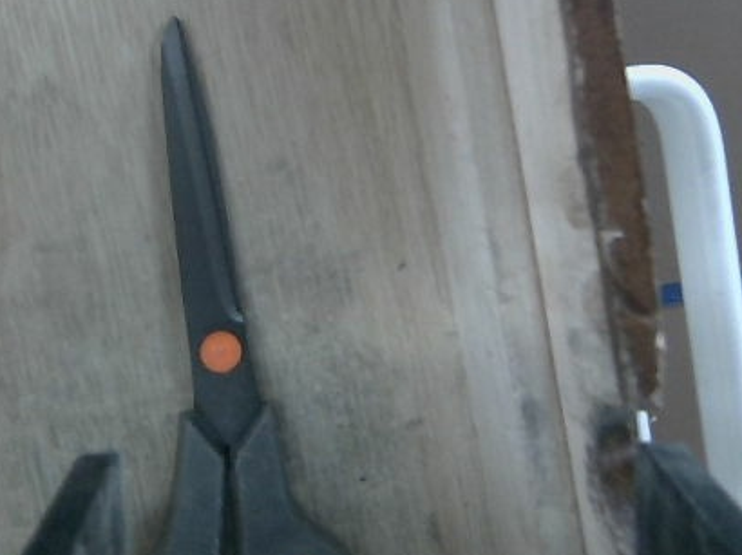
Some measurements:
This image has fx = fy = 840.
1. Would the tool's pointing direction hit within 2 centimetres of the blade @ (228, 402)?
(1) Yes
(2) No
2
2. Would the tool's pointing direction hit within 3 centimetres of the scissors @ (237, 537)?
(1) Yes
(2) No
2
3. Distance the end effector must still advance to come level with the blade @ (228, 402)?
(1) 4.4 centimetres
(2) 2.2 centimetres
1
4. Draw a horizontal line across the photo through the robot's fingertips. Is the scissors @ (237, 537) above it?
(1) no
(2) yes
1
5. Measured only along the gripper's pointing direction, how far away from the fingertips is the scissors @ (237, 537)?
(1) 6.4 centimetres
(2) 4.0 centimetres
2
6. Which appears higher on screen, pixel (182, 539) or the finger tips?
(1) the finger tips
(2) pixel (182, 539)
1
